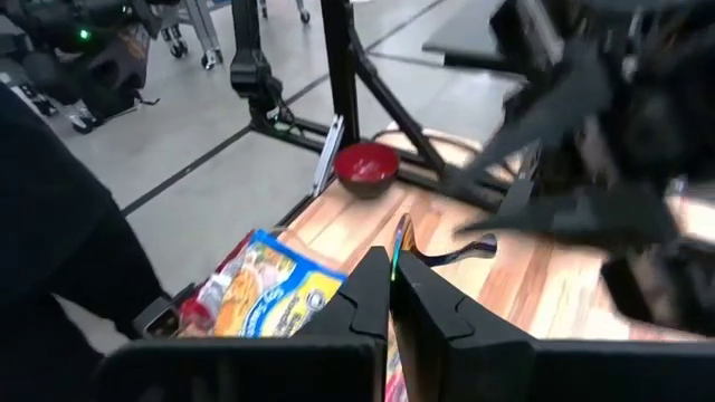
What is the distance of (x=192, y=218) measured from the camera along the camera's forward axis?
1.894m

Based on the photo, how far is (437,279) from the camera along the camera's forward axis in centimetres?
8.2

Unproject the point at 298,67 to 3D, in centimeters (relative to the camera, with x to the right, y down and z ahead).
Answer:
(-52.2, -120.6, 320.5)

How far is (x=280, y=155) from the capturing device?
2259 millimetres

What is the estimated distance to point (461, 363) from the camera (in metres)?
0.053

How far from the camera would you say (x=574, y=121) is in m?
0.151

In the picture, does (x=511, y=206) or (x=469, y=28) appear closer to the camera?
(x=511, y=206)

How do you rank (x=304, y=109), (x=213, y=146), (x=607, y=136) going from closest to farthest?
(x=607, y=136) → (x=213, y=146) → (x=304, y=109)

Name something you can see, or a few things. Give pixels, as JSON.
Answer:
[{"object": "thin glinting strip", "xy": [399, 237]}]

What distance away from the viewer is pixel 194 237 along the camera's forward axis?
1.790m

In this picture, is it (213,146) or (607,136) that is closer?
(607,136)

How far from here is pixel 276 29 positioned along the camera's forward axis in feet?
13.121

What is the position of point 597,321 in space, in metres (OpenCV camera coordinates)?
(0.306, 0.150, 0.460)

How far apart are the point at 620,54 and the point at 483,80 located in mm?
2879

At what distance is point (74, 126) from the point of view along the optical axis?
8.728 feet

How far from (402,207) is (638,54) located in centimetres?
49.0

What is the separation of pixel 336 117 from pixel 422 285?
615mm

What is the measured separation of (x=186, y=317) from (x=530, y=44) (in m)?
0.393
